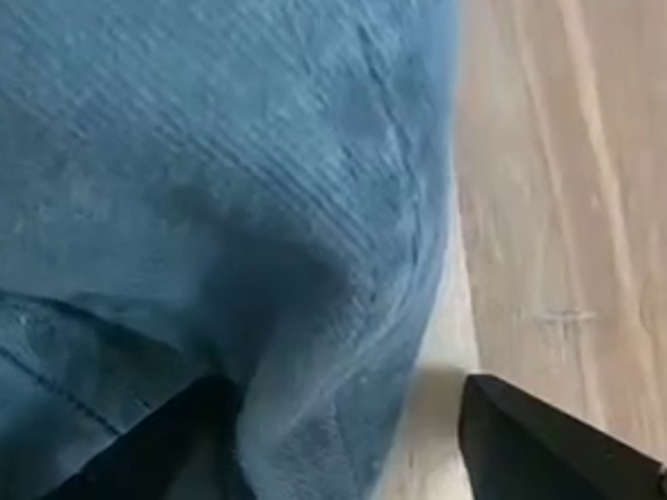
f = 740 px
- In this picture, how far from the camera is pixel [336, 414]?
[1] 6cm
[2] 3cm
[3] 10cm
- 3
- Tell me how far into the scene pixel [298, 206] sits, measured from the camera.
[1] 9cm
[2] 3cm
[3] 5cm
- 1
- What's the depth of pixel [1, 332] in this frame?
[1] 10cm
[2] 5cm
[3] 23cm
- 1
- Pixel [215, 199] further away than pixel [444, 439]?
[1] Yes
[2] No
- 2
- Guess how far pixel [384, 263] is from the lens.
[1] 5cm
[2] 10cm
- 2
